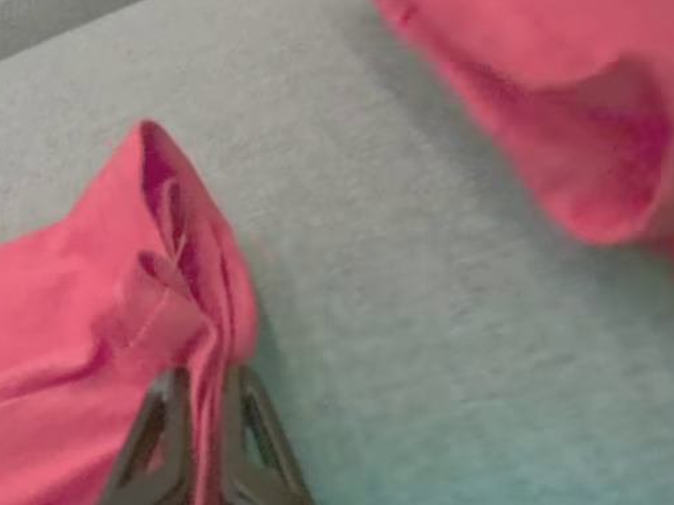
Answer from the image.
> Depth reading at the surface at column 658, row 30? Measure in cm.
10.5 cm or so.
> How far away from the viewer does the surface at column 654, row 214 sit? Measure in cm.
About 10.5 cm.
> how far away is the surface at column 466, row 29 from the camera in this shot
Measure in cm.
The camera is 12.8 cm from the surface at column 466, row 29.
